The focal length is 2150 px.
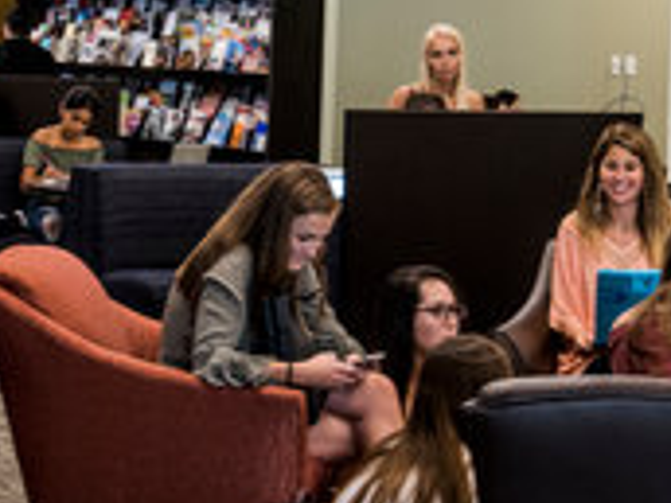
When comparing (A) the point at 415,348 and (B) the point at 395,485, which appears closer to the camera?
(B) the point at 395,485

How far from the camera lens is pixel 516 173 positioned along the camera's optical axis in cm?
865

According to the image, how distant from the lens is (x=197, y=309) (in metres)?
5.61

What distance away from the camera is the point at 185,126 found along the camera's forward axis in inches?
628

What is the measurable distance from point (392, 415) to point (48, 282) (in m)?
0.98

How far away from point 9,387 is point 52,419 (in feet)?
0.57

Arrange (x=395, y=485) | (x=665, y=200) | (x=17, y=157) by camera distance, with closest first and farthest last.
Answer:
(x=395, y=485) < (x=665, y=200) < (x=17, y=157)

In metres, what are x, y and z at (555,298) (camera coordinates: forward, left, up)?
(6.95, -0.71, -0.15)

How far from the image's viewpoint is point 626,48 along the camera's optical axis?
49.3ft

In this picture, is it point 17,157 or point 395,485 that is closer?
point 395,485

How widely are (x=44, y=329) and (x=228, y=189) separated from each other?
3.77 m

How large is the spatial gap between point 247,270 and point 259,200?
201mm

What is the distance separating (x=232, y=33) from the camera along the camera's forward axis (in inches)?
599

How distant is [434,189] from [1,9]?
10351 mm

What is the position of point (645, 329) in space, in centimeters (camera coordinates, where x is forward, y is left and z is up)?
(518, -74, -19)

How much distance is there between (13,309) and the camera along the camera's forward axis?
5.42 m

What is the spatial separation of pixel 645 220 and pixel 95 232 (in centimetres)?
288

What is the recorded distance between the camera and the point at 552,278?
6.99 meters

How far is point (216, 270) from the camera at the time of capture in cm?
559

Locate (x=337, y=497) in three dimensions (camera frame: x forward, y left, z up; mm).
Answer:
(5017, -4, -570)

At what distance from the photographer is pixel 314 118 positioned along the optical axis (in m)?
14.2

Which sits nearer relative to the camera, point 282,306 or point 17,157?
point 282,306

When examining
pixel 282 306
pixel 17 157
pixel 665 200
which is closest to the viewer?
pixel 282 306
